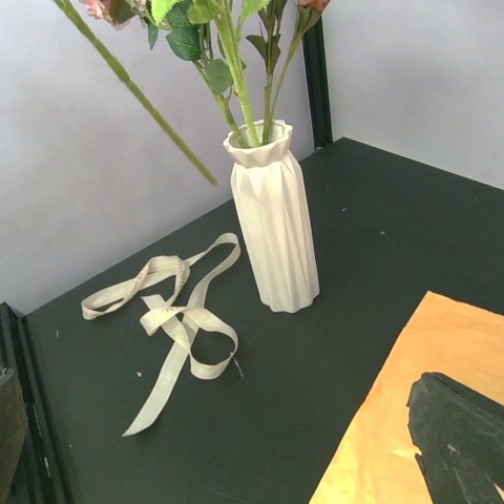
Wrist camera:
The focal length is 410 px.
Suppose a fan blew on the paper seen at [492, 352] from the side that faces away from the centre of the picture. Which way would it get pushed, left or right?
Left.
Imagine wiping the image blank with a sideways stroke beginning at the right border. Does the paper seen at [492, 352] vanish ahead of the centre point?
Yes.
